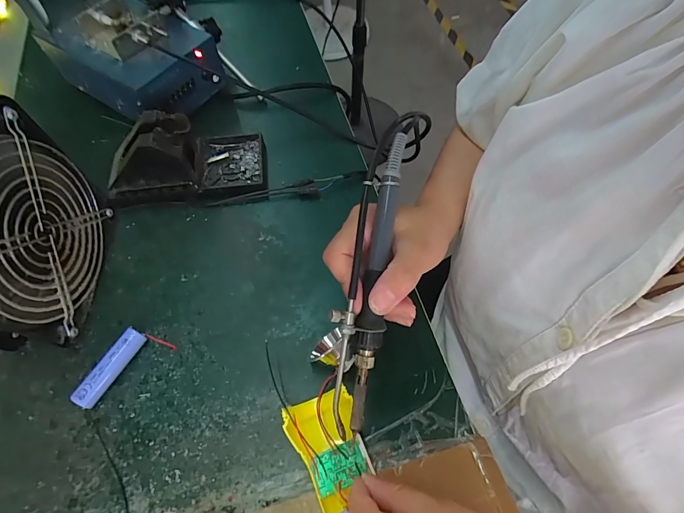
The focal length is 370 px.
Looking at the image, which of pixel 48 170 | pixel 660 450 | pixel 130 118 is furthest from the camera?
pixel 130 118

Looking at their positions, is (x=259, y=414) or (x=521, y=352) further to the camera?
(x=259, y=414)

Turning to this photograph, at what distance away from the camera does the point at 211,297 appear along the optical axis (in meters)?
0.335

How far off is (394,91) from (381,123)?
14.2cm

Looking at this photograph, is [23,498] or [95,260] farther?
[95,260]

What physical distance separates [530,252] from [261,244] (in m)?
0.238

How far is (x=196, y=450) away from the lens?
0.914 ft

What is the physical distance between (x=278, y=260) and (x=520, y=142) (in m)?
0.226

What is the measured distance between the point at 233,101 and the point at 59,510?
40.5cm

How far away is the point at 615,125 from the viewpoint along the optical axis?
0.629 ft

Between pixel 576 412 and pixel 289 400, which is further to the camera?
pixel 289 400

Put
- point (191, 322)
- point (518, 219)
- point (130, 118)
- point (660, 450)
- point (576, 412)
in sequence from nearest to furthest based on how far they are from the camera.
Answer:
point (660, 450), point (576, 412), point (518, 219), point (191, 322), point (130, 118)

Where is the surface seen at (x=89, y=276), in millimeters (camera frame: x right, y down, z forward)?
(-220, 17, 321)

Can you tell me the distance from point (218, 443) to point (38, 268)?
0.601 feet

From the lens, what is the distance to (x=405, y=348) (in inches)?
12.43

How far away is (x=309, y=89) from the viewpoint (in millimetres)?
437

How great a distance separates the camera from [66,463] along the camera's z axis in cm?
27.0

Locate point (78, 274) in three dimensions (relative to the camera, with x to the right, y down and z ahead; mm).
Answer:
(-218, 15, 304)

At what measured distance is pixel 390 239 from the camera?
255mm

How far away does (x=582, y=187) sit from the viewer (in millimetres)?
207

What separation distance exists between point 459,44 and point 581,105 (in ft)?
4.348

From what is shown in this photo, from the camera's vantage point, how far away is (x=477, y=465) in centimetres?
27.0

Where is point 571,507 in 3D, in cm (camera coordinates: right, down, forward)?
(18.4, 20.1, 29.5)
